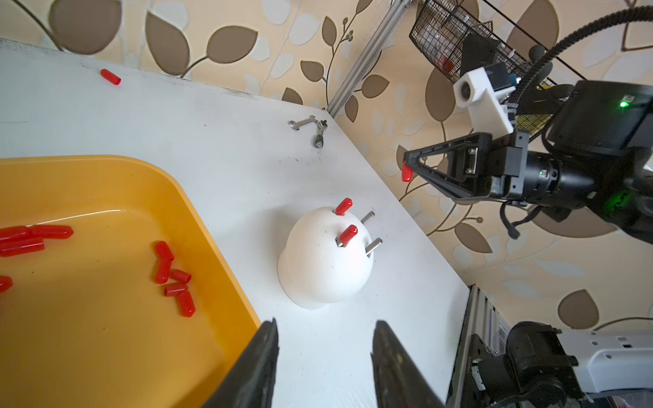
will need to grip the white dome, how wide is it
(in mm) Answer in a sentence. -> It measures about 131 millimeters.
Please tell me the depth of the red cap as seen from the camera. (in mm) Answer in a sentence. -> The depth is 281 millimeters.
